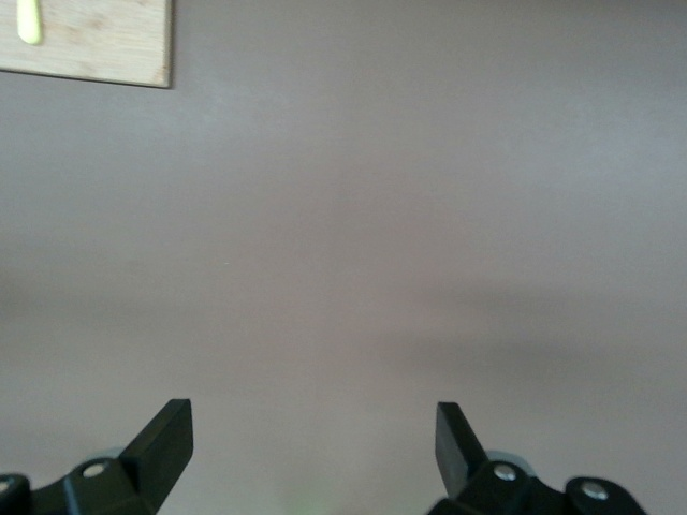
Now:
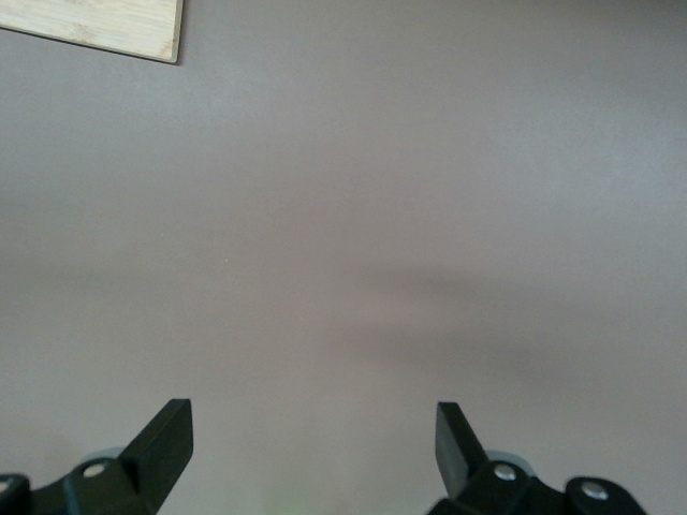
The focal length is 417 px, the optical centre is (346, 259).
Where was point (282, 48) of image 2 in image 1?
[262, 64]
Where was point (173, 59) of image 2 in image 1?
[165, 84]
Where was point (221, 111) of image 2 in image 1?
[211, 126]
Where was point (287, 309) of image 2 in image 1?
[286, 308]
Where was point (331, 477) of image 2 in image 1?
[342, 473]
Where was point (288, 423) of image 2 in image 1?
[296, 420]
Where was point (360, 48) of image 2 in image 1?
[334, 57]
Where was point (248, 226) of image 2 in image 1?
[244, 232]
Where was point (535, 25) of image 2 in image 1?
[498, 18]
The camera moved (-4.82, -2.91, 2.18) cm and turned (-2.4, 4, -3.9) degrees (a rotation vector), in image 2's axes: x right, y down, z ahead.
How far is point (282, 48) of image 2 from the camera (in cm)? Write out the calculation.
Match in image 1: (262, 64)
Lens distortion: small
Without the rotation = (262, 64) rotated by (2.4, -4, 3.9) degrees = (244, 32)
Parallax in x = 244 - 282 = -38 px
Pixels from centre = 244 - 346 = -102 px
Depth = (focal length * move right - pixels from centre * move ahead) / parallax = (417 * (-4.82) - (-102) * 2.18) / (-38) = (-2009.94 - (-222.36)) / (-38) = -1787.58 / (-38) = 47.0 cm
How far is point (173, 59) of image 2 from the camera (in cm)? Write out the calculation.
Match in image 1: (165, 84)
Lens distortion: small
Without the rotation = (165, 84) rotated by (2.4, -4, 3.9) degrees = (139, 43)
Parallax in x = 139 - 173 = -34 px
Pixels from centre = 139 - 346 = -207 px
Depth = (focal length * move right - pixels from centre * move ahead) / parallax = (417 * (-4.82) - (-207) * 2.18) / (-34) = (-2009.94 - (-451.26)) / (-34) = -1558.68 / (-34) = 45.8 cm
